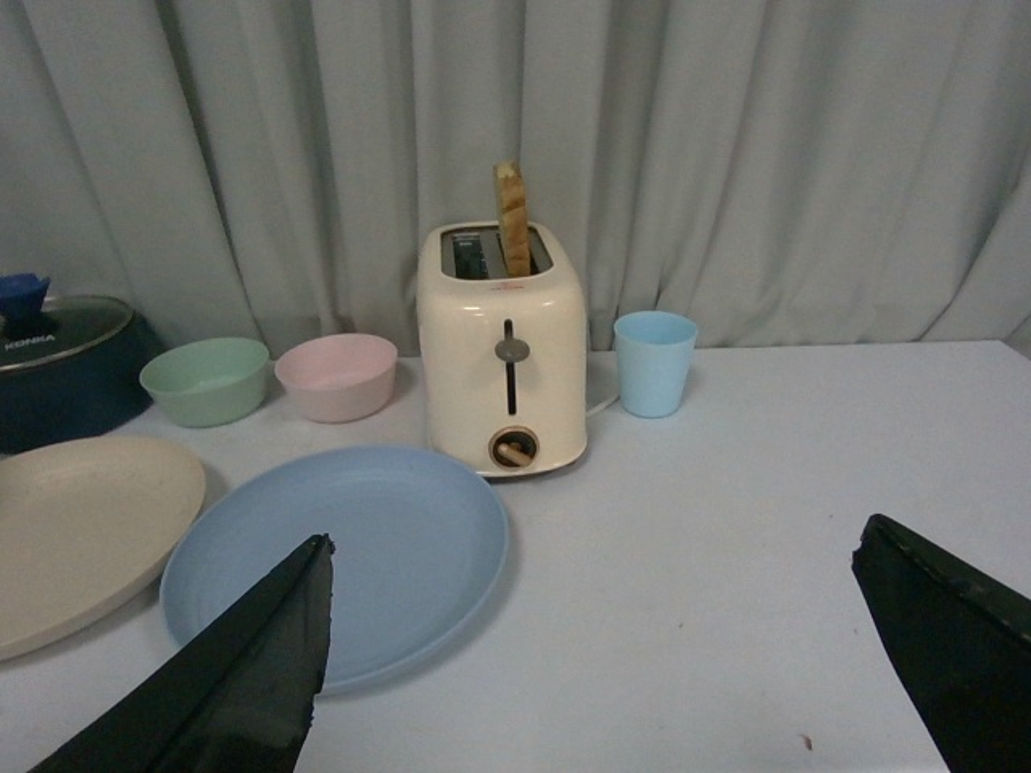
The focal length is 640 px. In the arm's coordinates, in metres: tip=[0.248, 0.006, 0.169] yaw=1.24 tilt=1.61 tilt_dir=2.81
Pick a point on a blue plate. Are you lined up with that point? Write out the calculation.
Blue plate: pixel (416, 527)
Spot straight below the gripper: below the picture
Gap right in the picture ≈ -0.091 m
Gap up in the picture ≈ 0.299 m
Picture right, in the arm's axes = (cos(yaw), sin(yaw)) = (cos(1.24), sin(1.24)) = (0.325, 0.946)
Picture up, in the arm's axes = (-sin(yaw), cos(yaw)) = (-0.946, 0.325)
Move = gap right × picture right + gap up × picture up = -0.091 × (0.325, 0.946) + 0.299 × (-0.946, 0.325) = (-0.312, 0.011) m
Goal = tip + move = (0.248, 0.006) + (-0.312, 0.011) = (-0.064, 0.017) m
Length of the move = √((-0.312)² + 0.011²) = 0.312 m
Lined up (within 0.02 m)? 0.312 ≥ 0.02, so no
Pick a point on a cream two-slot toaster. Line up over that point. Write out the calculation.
Cream two-slot toaster: pixel (503, 338)
Spot straight below the gripper: below the picture
Gap right in the picture ≈ -0.023 m
Gap up in the picture ≈ 0.350 m
Picture right, in the arm's axes = (cos(yaw), sin(yaw)) = (cos(1.24), sin(1.24)) = (0.325, 0.946)
Picture up, in the arm's axes = (-sin(yaw), cos(yaw)) = (-0.946, 0.325)
Move = gap right × picture right + gap up × picture up = -0.023 × (0.325, 0.946) + 0.350 × (-0.946, 0.325) = (-0.339, 0.092) m
Goal = tip + move = (0.248, 0.006) + (-0.339, 0.092) = (-0.091, 0.098) m
Length of the move = √((-0.339)² + 0.092²) = 0.351 m
Lined up to begin with (within 0.02 m)? 0.351 ≥ 0.02, so no
